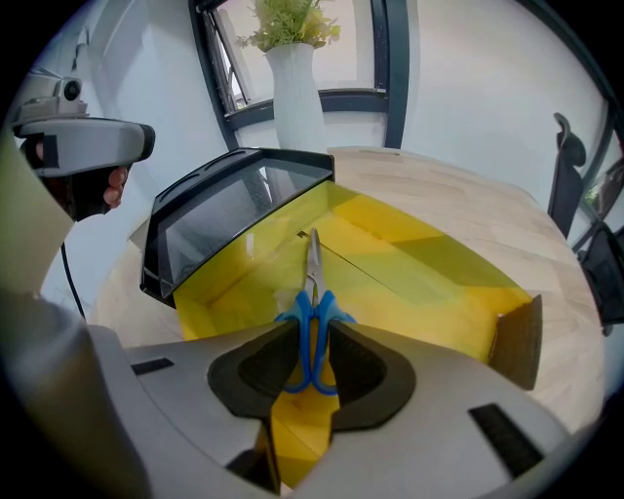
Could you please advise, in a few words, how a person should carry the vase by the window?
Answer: Upright, with both hands.
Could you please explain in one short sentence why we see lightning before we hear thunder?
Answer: Light travels much faster than sound.
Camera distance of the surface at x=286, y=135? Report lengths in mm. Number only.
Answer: 222
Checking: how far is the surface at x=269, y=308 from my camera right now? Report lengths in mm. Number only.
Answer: 125
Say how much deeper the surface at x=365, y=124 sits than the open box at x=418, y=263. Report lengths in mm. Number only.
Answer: 441
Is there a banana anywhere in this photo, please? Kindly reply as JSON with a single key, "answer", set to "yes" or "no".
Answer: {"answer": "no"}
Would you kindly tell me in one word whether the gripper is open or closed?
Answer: Closed
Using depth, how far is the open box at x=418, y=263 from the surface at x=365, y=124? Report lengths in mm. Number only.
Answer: 779
